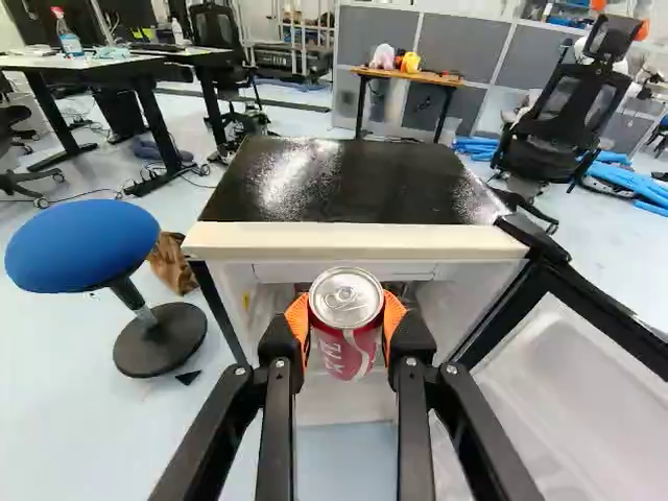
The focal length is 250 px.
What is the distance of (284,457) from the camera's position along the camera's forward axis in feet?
0.28

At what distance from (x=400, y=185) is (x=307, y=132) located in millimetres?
2997

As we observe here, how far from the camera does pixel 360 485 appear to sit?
2.430 ft

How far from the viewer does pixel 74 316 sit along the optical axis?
1.06m

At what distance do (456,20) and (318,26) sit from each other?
391.0 cm

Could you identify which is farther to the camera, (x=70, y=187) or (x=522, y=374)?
(x=70, y=187)

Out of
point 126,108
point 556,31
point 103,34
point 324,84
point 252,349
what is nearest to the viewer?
point 252,349

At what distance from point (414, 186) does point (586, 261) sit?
194.4cm

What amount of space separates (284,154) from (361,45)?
2921 millimetres

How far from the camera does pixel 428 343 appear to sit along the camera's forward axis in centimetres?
13.7

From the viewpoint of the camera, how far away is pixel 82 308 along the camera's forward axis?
3.596ft

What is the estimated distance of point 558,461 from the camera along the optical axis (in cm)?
30.8

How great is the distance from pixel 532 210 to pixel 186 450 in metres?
2.33

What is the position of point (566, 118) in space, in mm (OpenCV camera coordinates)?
(1229, -789, 1348)

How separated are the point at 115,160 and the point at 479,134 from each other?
3.74 m

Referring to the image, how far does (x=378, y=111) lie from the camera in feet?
9.65

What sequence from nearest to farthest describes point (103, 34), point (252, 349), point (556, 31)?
point (252, 349)
point (103, 34)
point (556, 31)

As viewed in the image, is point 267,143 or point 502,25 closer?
point 267,143

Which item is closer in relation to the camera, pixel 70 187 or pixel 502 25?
pixel 70 187

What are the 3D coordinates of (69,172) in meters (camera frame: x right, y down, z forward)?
(-2.280, -0.733, 2.002)

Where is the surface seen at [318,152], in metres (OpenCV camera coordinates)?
(-0.051, -0.219, 0.505)

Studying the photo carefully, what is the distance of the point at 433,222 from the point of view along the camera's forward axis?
0.35m

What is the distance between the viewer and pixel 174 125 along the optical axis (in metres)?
2.90
